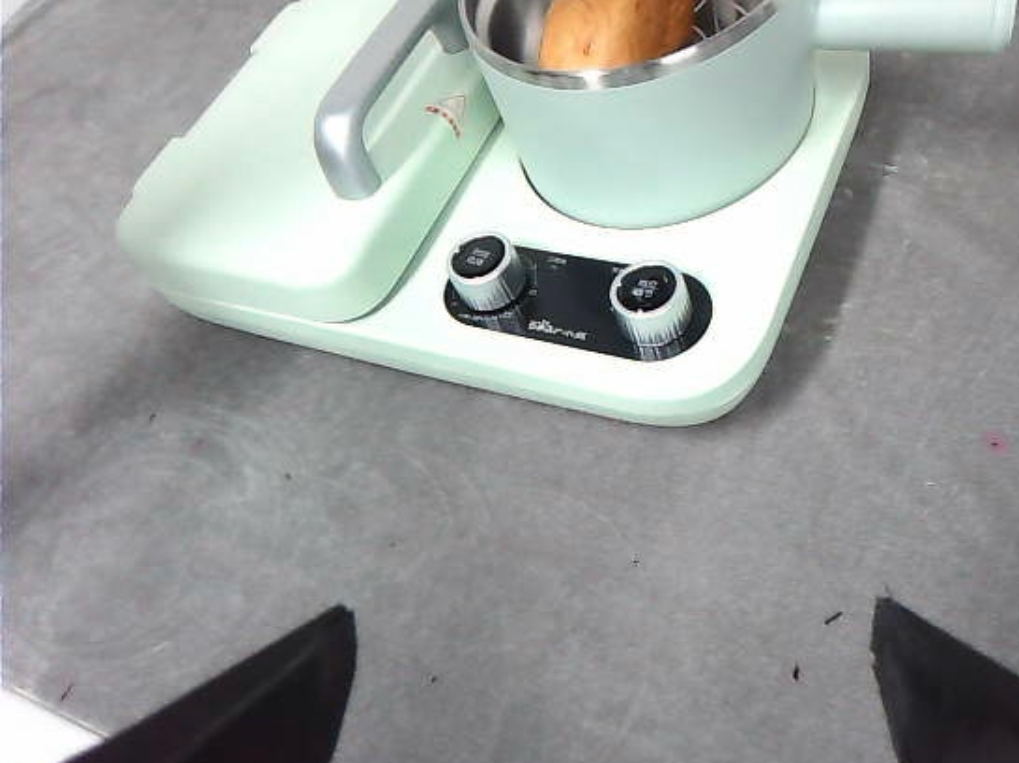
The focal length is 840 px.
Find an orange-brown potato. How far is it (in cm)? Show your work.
Pixel: (601, 25)
Opposite edges: (545, 26), (690, 26)
Span in the image = 690 - 545 = 145 px
True span ≈ 6.8 cm
Depth = focal length * true span / span in the image = 840 * 6.8 / 145 = 39.4 cm
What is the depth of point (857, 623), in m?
0.338
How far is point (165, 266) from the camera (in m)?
0.432
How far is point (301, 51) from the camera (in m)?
0.486
